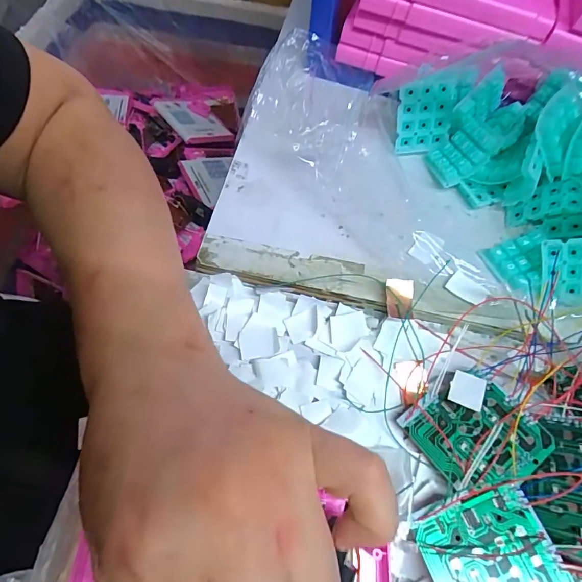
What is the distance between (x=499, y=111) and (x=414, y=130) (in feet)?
0.27

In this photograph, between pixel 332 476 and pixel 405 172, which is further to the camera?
pixel 405 172

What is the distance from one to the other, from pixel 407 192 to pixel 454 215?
4.6cm

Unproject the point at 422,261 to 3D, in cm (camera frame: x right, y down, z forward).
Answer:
(10.8, -2.4, 32.4)

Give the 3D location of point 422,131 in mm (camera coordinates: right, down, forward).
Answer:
(122, -146, 365)

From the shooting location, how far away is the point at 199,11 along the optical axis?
0.91 metres

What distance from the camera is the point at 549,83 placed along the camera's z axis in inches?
13.15

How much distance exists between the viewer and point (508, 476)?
0.25m

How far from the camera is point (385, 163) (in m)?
0.37

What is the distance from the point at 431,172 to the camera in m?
0.36

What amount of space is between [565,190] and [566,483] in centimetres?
22.4

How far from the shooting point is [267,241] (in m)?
0.32

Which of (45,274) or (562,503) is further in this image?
(45,274)

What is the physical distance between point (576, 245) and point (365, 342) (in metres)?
0.17

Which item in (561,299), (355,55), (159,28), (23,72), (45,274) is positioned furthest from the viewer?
(159,28)

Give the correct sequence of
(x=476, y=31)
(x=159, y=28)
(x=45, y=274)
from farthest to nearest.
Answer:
1. (x=159, y=28)
2. (x=45, y=274)
3. (x=476, y=31)

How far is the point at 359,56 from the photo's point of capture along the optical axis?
0.39 meters

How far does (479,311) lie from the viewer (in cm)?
30.3

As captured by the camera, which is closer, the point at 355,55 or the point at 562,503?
the point at 562,503

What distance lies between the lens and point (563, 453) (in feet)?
0.82

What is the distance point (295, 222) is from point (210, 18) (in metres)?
0.83

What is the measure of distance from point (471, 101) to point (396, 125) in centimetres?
6.3

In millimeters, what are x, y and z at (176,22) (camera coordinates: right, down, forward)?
(-271, -638, 940)
